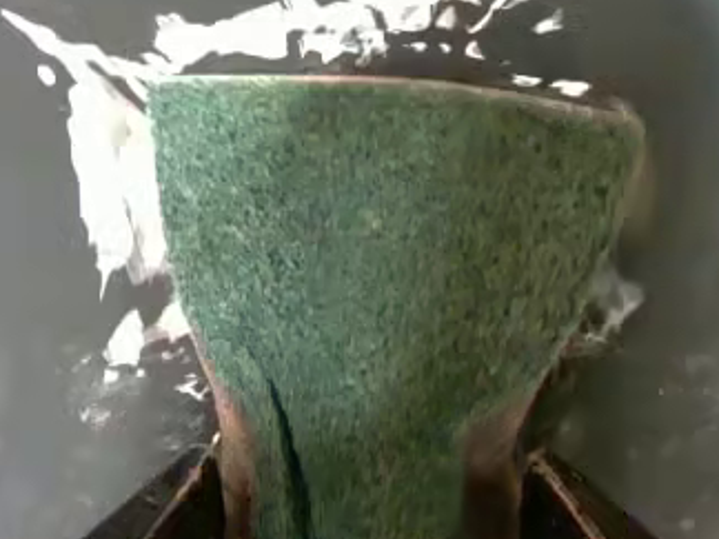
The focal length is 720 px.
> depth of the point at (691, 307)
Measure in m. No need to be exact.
Approximately 0.10 m.
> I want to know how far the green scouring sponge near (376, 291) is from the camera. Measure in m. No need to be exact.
Looks like 0.08 m.
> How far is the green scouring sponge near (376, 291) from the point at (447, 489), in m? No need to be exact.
My estimate is 0.02 m.
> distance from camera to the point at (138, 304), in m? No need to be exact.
Depth: 0.11 m.
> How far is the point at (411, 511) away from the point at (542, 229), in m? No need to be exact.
I'd say 0.03 m.
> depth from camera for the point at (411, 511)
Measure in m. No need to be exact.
Roughly 0.08 m.
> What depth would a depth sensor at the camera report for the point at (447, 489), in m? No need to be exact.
0.08 m from the camera.
